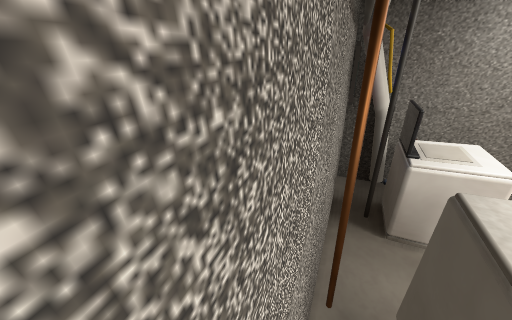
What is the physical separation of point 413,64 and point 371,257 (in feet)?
8.273

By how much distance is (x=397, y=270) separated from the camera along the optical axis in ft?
7.058

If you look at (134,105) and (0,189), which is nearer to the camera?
(0,189)

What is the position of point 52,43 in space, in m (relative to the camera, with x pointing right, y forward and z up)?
(-0.068, 0.068, 0.039)

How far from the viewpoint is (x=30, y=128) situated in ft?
0.218

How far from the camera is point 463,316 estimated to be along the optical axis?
2.835 feet

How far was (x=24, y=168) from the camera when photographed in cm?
6.6

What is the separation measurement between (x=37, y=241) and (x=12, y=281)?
0.042ft

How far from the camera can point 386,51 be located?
276.7 centimetres

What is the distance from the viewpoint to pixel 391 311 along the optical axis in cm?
182.0

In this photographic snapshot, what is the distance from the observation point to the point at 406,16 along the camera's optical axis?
2.542 meters

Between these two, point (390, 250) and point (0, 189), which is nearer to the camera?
point (0, 189)

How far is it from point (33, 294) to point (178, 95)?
4.08 inches

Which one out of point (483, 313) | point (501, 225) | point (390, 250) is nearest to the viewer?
point (483, 313)

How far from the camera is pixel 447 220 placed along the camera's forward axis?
1101 millimetres

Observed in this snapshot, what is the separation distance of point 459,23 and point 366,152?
1877 mm

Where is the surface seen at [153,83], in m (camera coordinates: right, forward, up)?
(-0.052, 0.104, 0.039)

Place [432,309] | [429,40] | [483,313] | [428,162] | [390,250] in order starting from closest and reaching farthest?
[483,313]
[432,309]
[428,162]
[390,250]
[429,40]

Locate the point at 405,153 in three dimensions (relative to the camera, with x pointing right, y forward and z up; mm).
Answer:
(1593, 2181, 69)

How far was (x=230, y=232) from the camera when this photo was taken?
20.5 centimetres

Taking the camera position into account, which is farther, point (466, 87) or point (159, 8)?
point (466, 87)

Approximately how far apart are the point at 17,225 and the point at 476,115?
3983 mm

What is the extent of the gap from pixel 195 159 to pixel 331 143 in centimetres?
130.2
